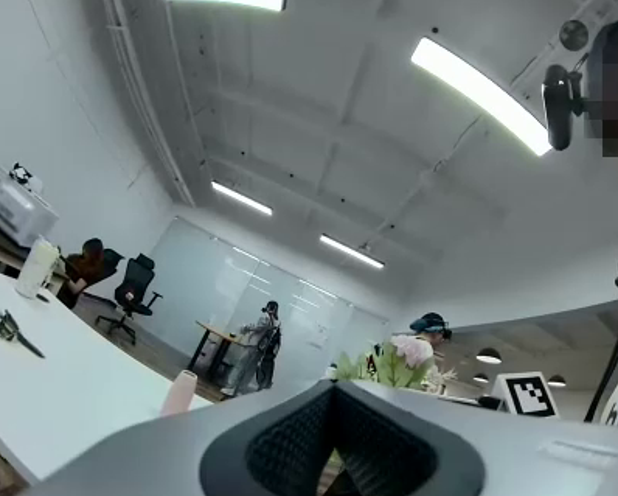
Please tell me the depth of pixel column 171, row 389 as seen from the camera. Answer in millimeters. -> 448
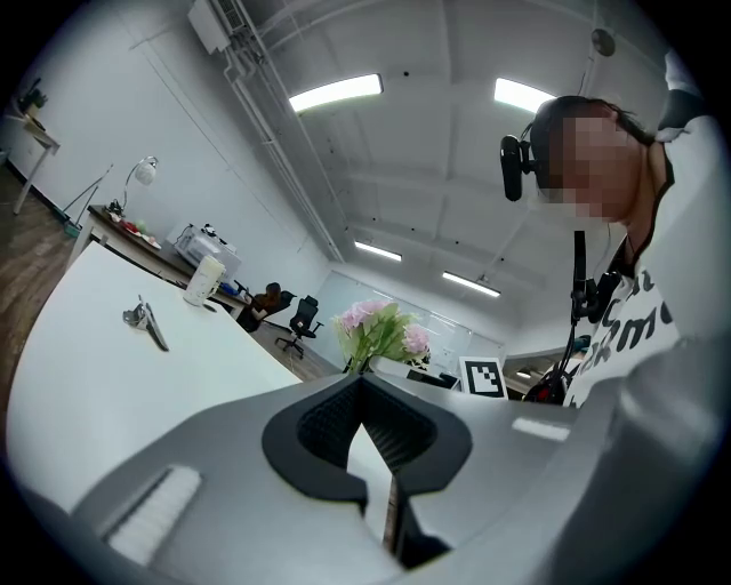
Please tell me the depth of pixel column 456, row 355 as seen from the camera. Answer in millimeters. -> 3759
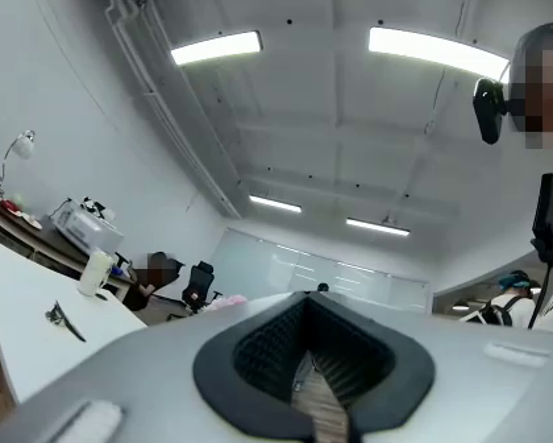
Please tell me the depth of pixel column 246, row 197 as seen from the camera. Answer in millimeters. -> 5724
